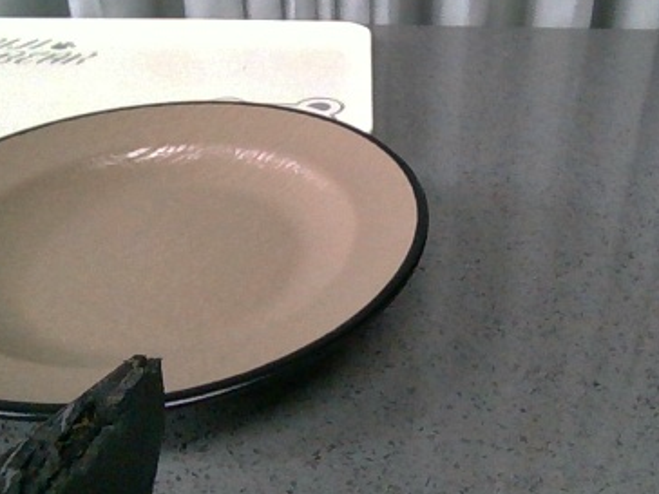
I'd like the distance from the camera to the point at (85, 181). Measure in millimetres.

365 mm.

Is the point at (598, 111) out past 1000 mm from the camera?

Nope.

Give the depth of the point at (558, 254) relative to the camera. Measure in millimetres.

358 mm.

